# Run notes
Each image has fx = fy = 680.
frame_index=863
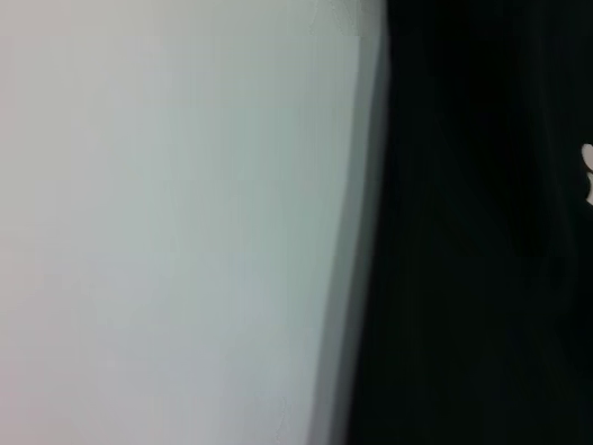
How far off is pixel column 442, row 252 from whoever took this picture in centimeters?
Its depth is about 24.9 centimetres.
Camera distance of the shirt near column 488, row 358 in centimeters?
25.2 centimetres or so.
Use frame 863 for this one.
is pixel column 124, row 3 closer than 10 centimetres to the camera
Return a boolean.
false
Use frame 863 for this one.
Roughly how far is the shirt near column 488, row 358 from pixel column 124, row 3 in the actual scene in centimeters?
The distance is about 17.2 centimetres.
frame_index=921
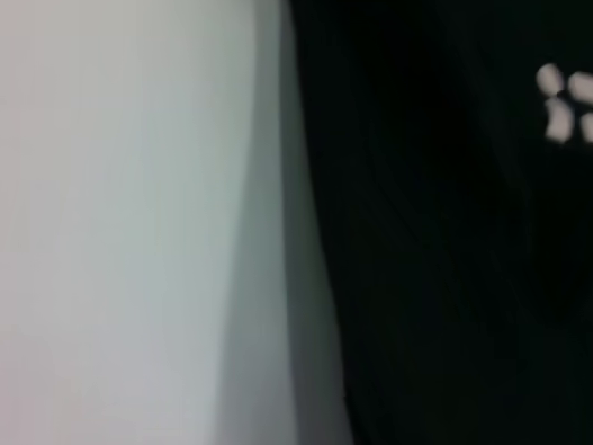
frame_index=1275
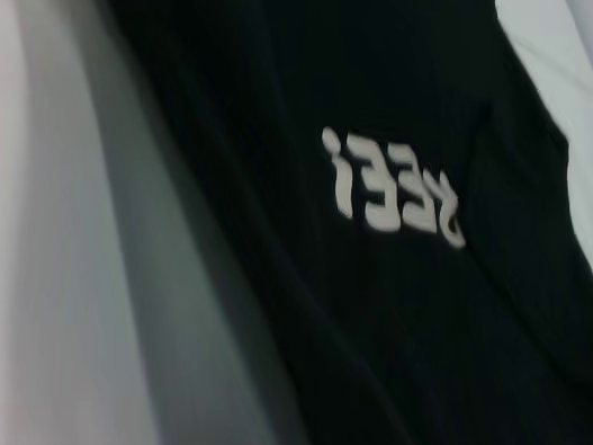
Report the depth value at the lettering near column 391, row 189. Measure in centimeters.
That's 39.1 centimetres.
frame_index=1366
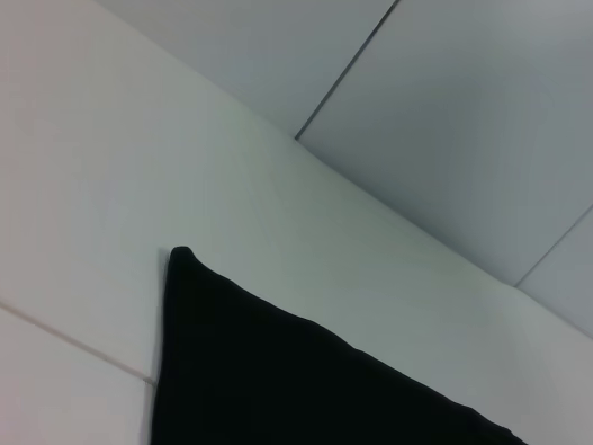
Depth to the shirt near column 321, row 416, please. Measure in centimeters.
I'd say 35.8 centimetres.
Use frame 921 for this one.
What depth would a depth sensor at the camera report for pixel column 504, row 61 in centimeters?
It's 27.1 centimetres away.
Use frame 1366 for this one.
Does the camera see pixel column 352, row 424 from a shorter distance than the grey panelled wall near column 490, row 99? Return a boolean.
true
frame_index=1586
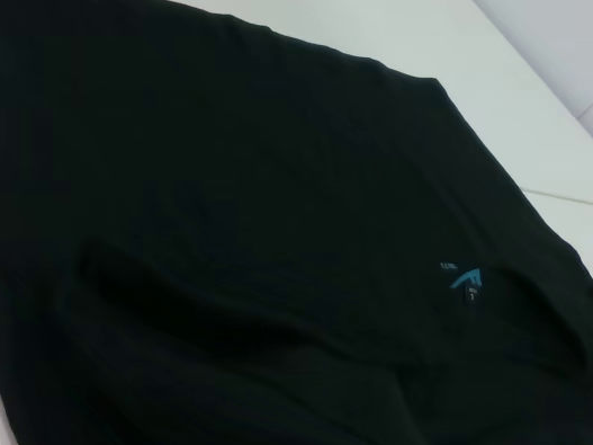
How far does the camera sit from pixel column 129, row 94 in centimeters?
Maybe 37.3 centimetres.
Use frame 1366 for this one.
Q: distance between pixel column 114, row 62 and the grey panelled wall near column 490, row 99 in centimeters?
Around 45.4 centimetres, point to point.
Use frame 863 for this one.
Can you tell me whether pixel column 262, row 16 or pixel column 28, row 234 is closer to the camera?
Pixel column 28, row 234 is in front.
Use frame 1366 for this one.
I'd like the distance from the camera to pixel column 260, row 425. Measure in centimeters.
About 31.7 centimetres from the camera.
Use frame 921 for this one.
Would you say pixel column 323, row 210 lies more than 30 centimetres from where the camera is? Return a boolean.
false
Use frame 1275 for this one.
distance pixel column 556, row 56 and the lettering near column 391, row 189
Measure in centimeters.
Roughly 55.2 centimetres.
